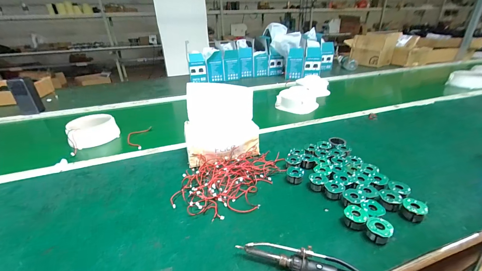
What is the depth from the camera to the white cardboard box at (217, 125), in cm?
48.1
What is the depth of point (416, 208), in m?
0.320
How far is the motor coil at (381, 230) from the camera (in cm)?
30.4
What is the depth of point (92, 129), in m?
0.586
